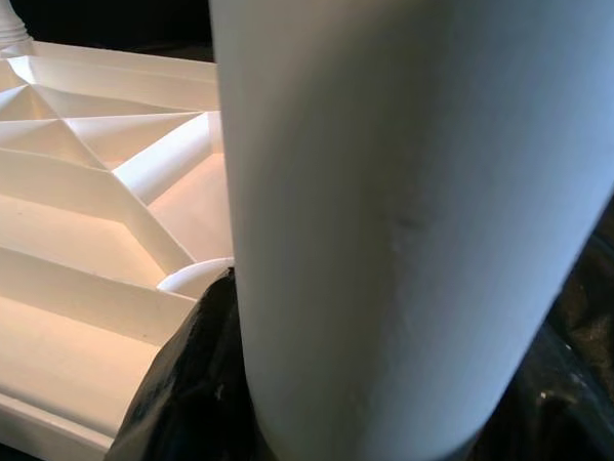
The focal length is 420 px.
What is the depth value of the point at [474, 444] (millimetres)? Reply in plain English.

The point at [474, 444] appears at a camera distance of 61 mm.

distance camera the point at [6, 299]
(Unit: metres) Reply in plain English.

The z-distance from the camera to the point at [6, 299] is 0.148 m.

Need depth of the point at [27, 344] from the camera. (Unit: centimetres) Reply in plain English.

The depth of the point at [27, 344] is 12.9 cm.

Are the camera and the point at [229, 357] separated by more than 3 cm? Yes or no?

Yes.

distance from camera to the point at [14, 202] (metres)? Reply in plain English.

The point at [14, 202] is at a depth of 0.210 m.

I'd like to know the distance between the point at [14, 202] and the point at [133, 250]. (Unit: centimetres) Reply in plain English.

The direct distance between the point at [14, 202] and the point at [133, 250] works out to 8.6 cm.

